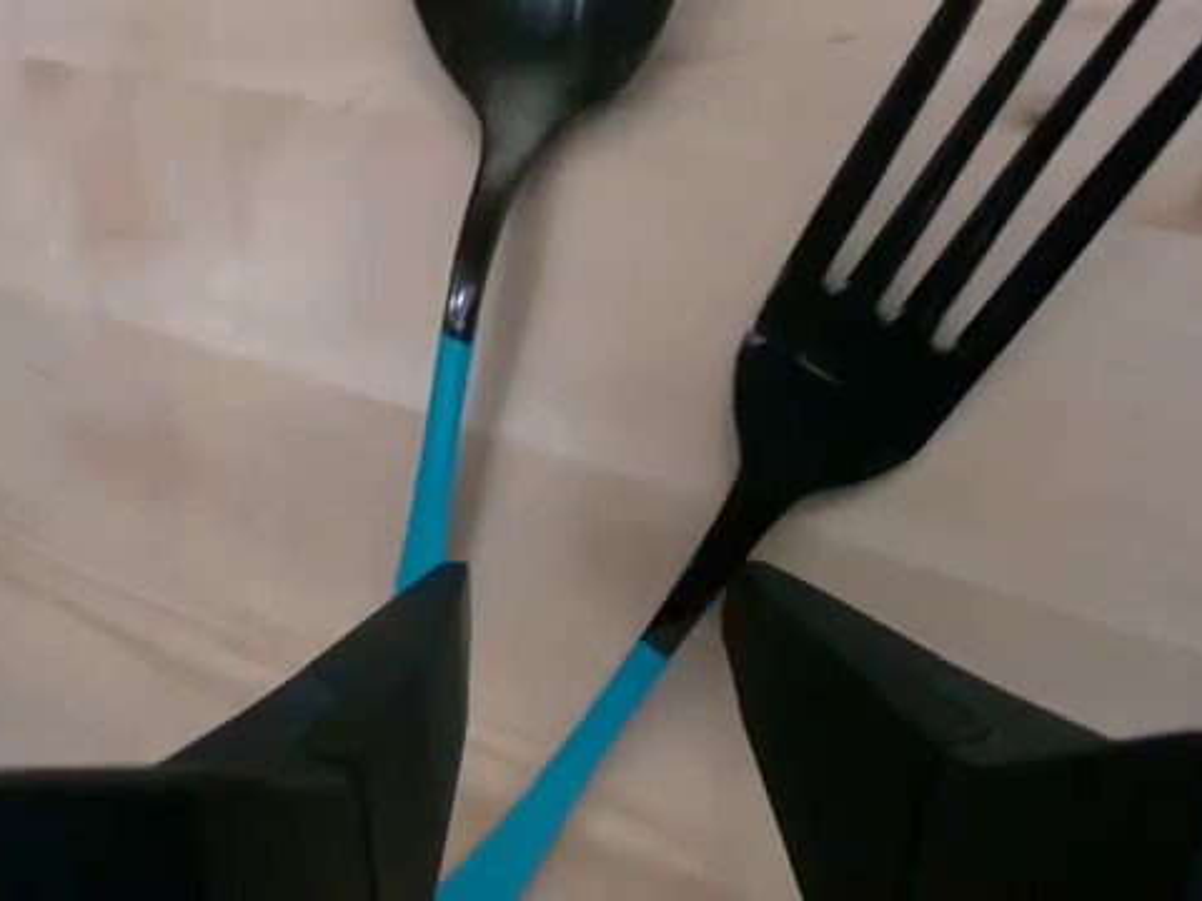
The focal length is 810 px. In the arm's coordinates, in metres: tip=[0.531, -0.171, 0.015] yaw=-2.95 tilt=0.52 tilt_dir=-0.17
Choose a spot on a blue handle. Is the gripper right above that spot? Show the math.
Blue handle: pixel (424, 539)
Spot straight below the gripper: (605, 584)
Error right in the picture ≈ -0.025 m
Error up in the picture ≈ 0.005 m
Picture right, in the arm's axes = (cos(yaw), sin(yaw)) = (cos(-2.95), sin(-2.95)) = (-0.982, -0.190)
Picture up, in the arm's axes = (-sin(yaw), cos(yaw)) = (0.190, -0.982)
Move = error right × picture right + error up × picture up = -0.025 × (-0.982, -0.190) + 0.005 × (0.190, -0.982) = (0.026, 0.000) m
Goal = tip + move = (0.531, -0.171) + (0.026, 0.000) = (0.557, -0.171) m
Length of the move = √(0.026² + 0.000²) = 0.026 m
Lined up (within 0.02 m)? 0.026 ≥ 0.02, so no
